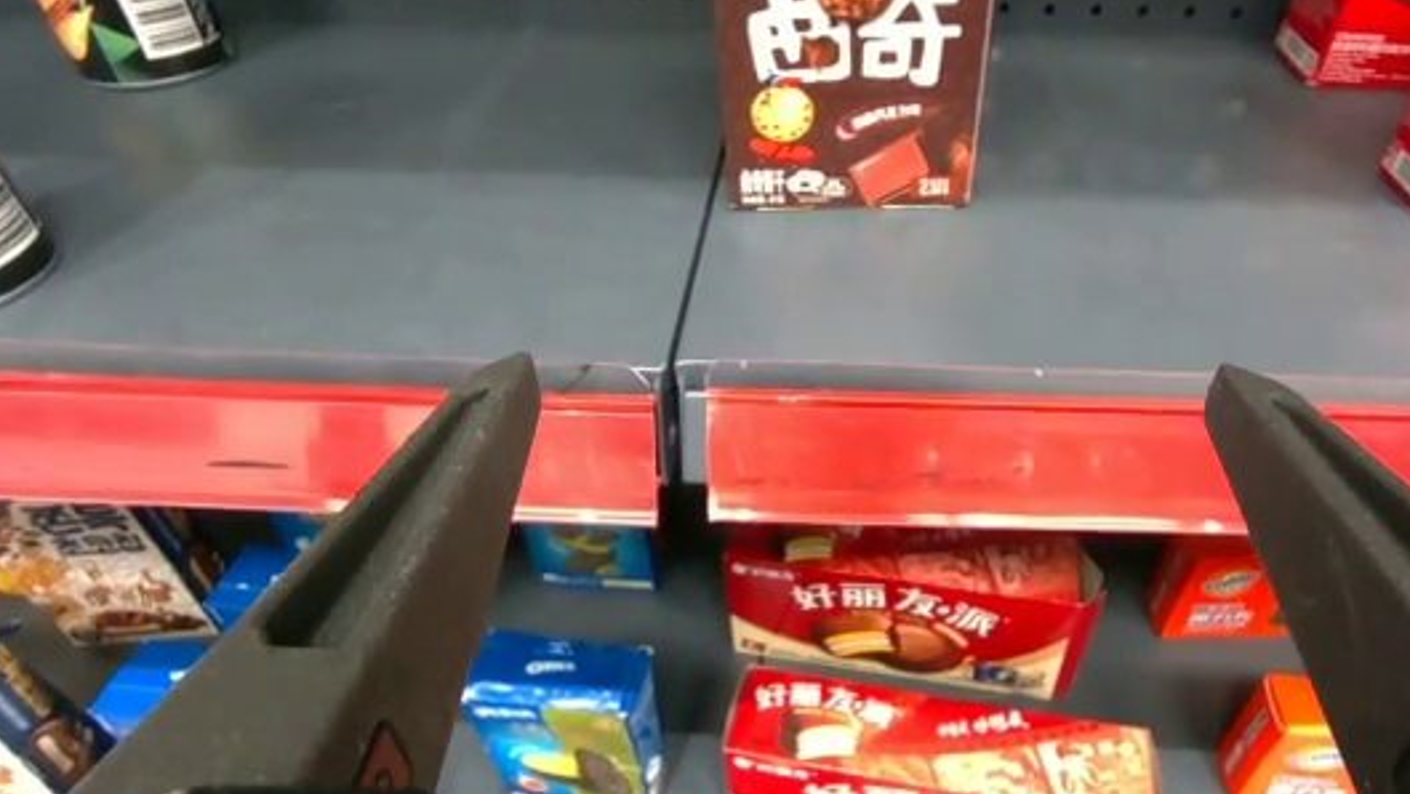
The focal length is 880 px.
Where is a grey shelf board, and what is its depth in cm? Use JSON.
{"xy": [409, 195], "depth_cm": 34.7}
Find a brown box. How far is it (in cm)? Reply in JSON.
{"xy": [854, 11], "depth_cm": 30.2}
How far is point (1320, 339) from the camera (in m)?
0.282
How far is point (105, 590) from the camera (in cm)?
61.5
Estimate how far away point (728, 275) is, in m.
0.311
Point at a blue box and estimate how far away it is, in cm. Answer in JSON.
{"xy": [558, 696], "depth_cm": 49.7}
